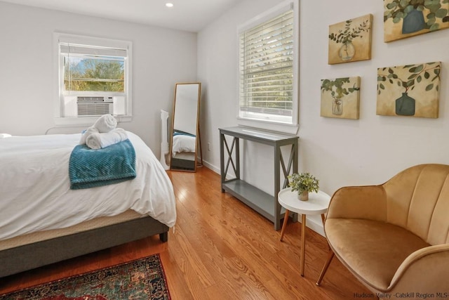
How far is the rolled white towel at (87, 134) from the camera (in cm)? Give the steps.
Edges: (79, 143), (96, 128)
Physical size ≈ 19.4 cm
Size in the image = √((96 − 79)² + (143 − 128)²) = 23 px
Focal length ≈ 250 px
Distance = focal length × physical size / size in the image = 250 × 19.4 / 23 = 210.9 cm
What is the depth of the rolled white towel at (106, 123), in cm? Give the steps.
Edges: (92, 125), (117, 125)
Physical size ≈ 22.5 cm
Size in the image = 117 − 92 = 25 px
Distance = focal length × physical size / size in the image = 250 × 22.5 / 25 = 225.0 cm
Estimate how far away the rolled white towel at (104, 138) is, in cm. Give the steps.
Edges: (85, 142), (127, 135)
Physical size ≈ 35.9 cm
Size in the image = √((127 − 85)² + (142 − 135)²) = 43 px
Distance = focal length × physical size / size in the image = 250 × 35.9 / 43 = 208.7 cm
